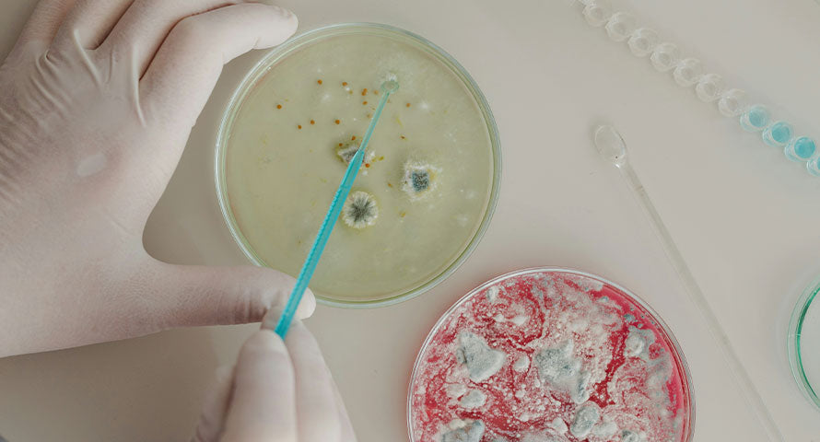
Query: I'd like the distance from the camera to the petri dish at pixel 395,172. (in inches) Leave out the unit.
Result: 9.8
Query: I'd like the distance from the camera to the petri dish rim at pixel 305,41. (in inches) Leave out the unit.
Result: 9.9
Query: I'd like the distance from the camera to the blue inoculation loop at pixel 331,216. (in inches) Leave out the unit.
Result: 8.6
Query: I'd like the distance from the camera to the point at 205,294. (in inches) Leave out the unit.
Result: 8.9
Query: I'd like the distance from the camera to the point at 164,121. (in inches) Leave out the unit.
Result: 9.0
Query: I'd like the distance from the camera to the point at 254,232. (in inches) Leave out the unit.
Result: 9.8
